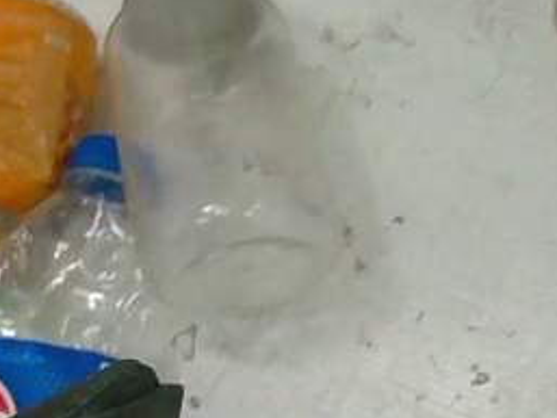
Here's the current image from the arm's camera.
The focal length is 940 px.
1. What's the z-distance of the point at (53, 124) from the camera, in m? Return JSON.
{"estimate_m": 0.400}
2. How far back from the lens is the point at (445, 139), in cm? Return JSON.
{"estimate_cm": 36.9}
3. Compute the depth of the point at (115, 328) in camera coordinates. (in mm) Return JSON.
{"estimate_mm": 369}
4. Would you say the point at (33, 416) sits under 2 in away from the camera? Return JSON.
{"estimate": false}
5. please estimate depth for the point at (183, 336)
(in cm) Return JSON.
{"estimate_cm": 37.8}
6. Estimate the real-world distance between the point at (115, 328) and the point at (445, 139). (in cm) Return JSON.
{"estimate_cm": 14.6}
